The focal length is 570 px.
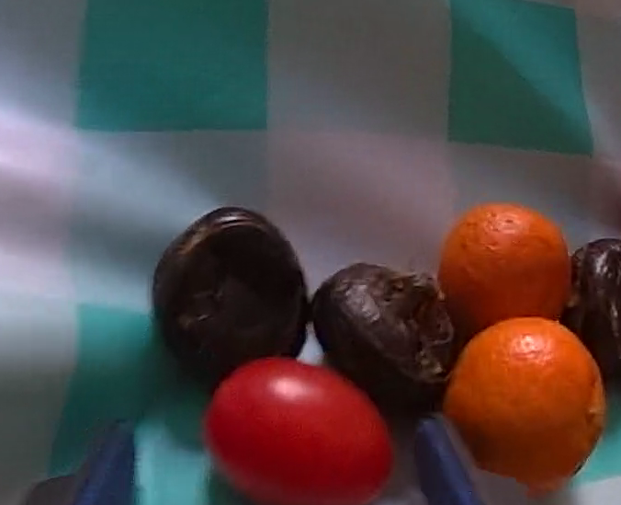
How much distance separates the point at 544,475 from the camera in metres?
0.110

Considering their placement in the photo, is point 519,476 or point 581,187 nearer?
point 519,476

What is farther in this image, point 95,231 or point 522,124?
point 522,124

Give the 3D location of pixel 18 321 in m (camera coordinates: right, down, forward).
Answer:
(-0.062, 0.014, 0.109)

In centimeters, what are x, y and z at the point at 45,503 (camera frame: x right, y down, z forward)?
(-4.4, 4.2, 8.1)

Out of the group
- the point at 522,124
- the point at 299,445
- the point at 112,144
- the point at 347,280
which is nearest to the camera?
the point at 299,445

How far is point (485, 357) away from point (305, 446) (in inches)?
1.68

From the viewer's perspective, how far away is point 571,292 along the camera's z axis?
0.475ft

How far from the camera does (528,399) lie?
10.8 cm

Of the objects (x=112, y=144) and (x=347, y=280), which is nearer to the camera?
(x=347, y=280)

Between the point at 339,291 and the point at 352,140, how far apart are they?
2.25 inches

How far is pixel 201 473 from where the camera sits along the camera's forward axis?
12.3cm

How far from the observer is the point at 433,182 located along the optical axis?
17.1 cm

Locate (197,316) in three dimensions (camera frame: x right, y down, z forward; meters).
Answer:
(-0.025, 0.014, 0.124)

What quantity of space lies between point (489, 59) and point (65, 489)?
0.170 meters

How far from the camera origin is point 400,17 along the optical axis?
166mm

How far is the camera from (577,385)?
0.111 meters

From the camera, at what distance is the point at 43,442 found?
0.363 ft

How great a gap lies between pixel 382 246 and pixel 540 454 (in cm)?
7.8

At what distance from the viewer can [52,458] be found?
112 millimetres

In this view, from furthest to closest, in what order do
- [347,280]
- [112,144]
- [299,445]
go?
1. [112,144]
2. [347,280]
3. [299,445]

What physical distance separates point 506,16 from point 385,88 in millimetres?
54
